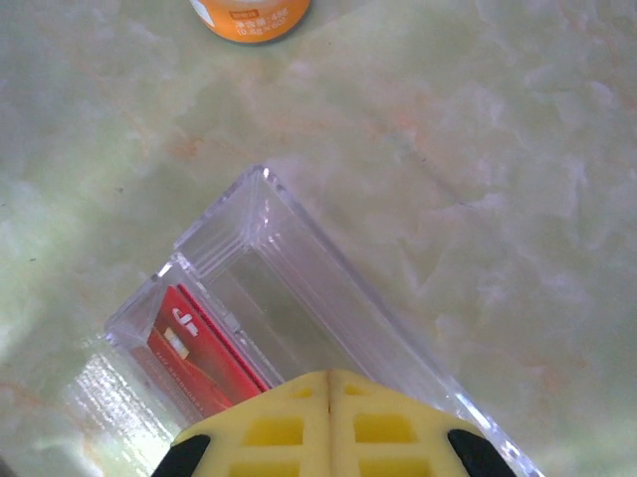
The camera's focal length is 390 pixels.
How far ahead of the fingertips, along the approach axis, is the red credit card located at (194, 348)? 0.9 inches.
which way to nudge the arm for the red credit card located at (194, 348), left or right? Left.
